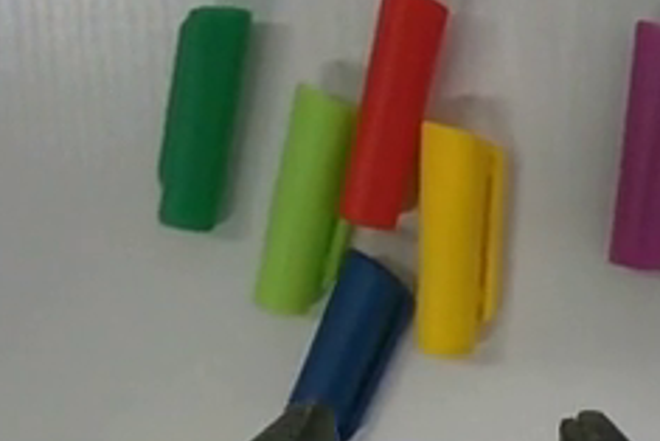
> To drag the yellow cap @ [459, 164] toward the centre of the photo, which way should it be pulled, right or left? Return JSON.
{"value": "left"}
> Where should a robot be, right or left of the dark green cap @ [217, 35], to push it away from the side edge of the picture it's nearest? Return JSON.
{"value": "left"}
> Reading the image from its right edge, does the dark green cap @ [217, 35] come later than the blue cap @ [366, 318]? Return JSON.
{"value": "yes"}
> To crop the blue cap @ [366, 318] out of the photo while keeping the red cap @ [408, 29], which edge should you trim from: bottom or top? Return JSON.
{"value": "bottom"}
